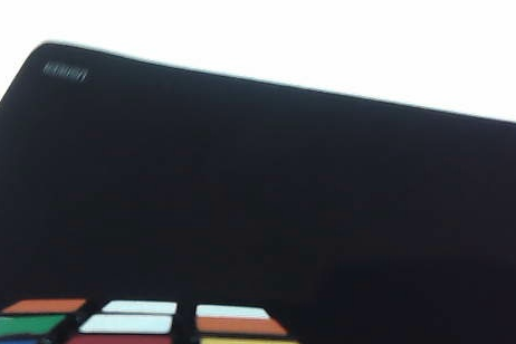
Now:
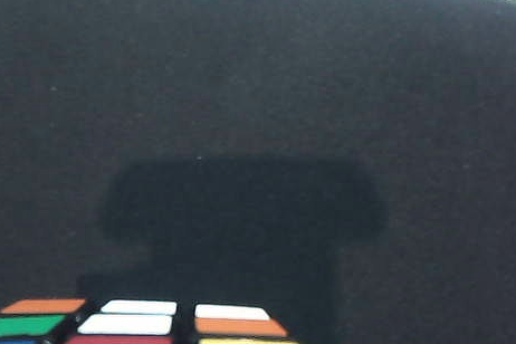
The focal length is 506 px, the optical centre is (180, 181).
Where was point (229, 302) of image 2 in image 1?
[198, 300]
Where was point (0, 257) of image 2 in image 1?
[69, 268]
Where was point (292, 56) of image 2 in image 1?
[254, 143]
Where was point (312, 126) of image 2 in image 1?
[261, 188]
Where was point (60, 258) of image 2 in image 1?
[103, 270]
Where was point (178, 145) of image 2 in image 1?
[178, 200]
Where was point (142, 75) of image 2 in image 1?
[162, 157]
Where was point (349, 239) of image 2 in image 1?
[276, 261]
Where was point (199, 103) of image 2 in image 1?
[194, 174]
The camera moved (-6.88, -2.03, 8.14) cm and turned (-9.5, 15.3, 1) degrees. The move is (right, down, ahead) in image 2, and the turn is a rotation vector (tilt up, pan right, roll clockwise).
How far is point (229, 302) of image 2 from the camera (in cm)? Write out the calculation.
In image 1: (198, 300)
Lens distortion: small
Corrected for the turn = (198, 300) rotated by (9.5, -15.3, -1) degrees = (63, 216)
Parallax in x = 63 − 229 = -166 px
Pixels from centre = 63 − 180 = -117 px
Depth = (focal length × move right − pixels from centre × move ahead) / parallax = (506 × (-6.88) − (-117) × 8.14) / (-166) = (-3481.28 − (-952.38)) / (-166) = -2528.9 / (-166) = 15.2 cm
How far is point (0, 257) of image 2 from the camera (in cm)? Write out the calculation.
In image 1: (69, 268)
Lens distortion: small
Corrected for the turn = (69, 268) rotated by (9.5, -15.3, -1) degrees = (-81, 191)
Parallax in x = -81 − 0 = -81 px
Pixels from centre = -81 − 180 = -261 px
Depth = (focal length × move right − pixels from centre × move ahead) / parallax = (506 × (-6.88) − (-261) × 8.14) / (-81) = (-3481.28 − (-2124.54)) / (-81) = -1356.74 / (-81) = 16.7 cm
